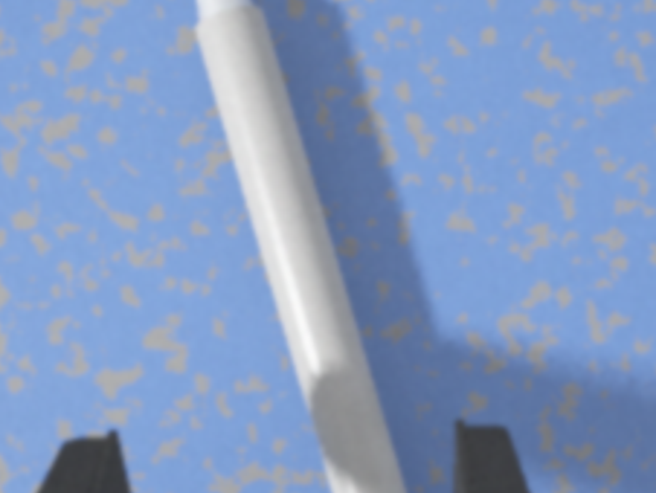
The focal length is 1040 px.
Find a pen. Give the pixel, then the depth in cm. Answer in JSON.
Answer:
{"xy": [329, 355], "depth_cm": 12.3}

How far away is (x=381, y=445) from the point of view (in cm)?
12.3

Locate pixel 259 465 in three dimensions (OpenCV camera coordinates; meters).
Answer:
(-0.009, 0.028, 0.130)

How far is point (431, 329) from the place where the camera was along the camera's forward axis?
0.435 ft

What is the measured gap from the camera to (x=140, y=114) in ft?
0.441

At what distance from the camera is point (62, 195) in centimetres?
13.3

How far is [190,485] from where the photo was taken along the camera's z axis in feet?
0.424

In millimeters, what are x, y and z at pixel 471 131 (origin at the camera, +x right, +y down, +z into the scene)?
(19, -15, 136)

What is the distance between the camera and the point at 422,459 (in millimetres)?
131

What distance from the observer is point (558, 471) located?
13.1cm

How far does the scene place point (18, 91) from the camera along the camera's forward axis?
5.29 inches
